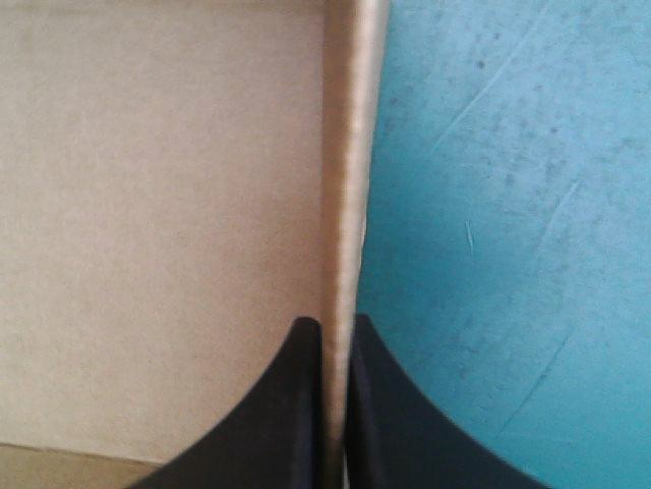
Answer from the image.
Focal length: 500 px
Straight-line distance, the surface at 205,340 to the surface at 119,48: 0.106 m.
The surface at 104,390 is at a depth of 0.196 m.
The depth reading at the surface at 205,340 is 0.186 m.
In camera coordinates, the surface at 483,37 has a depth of 0.163 m.
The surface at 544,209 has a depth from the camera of 0.168 m.
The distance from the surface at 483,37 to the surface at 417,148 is 0.040 m.
